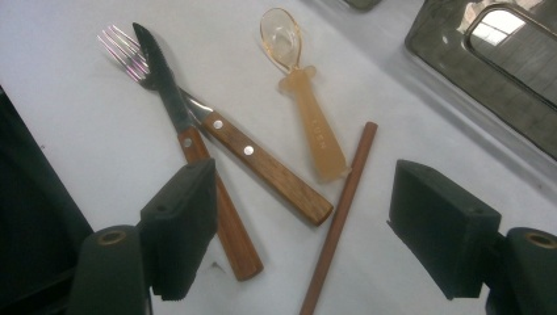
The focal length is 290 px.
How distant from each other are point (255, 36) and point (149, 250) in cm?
19.2

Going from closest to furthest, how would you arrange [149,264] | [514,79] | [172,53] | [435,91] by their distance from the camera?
[149,264], [514,79], [435,91], [172,53]

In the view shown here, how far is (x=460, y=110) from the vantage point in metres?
0.190

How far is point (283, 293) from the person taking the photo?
0.525 feet

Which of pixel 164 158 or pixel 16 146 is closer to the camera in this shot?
pixel 164 158

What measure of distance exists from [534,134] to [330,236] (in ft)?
0.457

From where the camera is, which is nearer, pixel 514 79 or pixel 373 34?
pixel 514 79

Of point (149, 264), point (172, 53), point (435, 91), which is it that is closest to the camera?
point (149, 264)

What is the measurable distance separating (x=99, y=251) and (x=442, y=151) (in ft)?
0.620

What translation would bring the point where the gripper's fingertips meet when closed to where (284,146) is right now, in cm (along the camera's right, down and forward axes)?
(-0.5, -1.4, 7.6)

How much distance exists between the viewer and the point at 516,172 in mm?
175

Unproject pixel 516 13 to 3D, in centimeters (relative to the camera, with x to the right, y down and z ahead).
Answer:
(11.6, -7.0, 13.8)

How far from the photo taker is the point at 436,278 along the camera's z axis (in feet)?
0.246

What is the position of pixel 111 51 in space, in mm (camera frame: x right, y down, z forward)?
(-130, -82, 220)

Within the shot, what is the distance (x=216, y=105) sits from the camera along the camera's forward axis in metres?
0.201

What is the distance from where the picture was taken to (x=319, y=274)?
0.161 metres

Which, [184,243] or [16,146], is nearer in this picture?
[184,243]

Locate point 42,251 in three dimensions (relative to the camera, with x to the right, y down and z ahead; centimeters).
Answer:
(-17.1, 6.8, 20.6)

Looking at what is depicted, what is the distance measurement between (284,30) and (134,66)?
11.7 centimetres

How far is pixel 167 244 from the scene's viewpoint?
0.219 ft

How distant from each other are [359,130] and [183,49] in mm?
146

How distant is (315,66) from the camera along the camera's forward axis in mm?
208

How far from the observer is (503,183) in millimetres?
173

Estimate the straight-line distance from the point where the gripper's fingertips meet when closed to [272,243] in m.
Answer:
0.073

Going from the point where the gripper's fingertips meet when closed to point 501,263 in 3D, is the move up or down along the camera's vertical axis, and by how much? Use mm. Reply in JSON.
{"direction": "down", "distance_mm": 17}

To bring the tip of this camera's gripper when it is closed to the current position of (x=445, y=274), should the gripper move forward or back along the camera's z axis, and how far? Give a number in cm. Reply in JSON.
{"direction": "back", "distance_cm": 4.0}

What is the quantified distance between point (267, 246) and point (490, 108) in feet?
0.552
